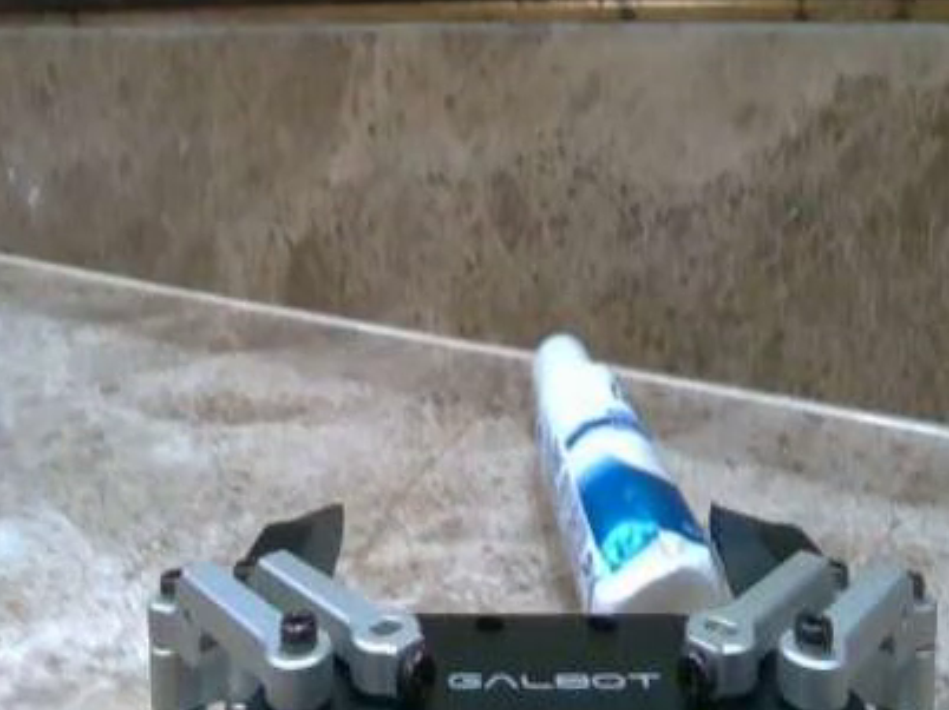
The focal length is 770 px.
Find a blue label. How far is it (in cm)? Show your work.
Pixel: (631, 505)
Endpoints: (588, 523), (678, 493)
Span in the image = sqrt((678 - 588)^2 + (523 - 493)^2) = 95 px
Actual span: about 2.7 cm
Distance = focal length * actual span / span in the image = 770 * 2.7 / 95 = 21.9 cm
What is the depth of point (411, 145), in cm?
38.9
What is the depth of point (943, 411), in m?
0.309
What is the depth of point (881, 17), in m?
0.291
